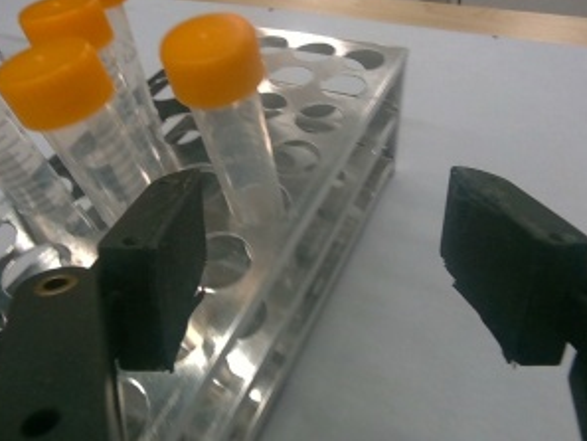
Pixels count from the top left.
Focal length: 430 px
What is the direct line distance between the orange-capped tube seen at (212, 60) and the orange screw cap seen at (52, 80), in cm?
3.2 centimeters.

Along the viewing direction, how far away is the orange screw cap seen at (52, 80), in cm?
8.5 centimeters.

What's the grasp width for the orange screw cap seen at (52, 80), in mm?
20 millimeters.

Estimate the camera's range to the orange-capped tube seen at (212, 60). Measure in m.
0.088 meters.

